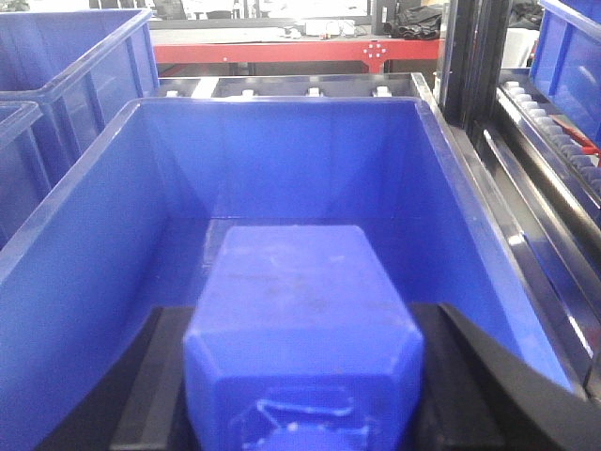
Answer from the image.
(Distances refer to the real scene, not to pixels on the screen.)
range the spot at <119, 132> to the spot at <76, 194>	11 cm
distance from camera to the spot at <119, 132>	49 cm
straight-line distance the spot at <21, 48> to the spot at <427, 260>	97 cm
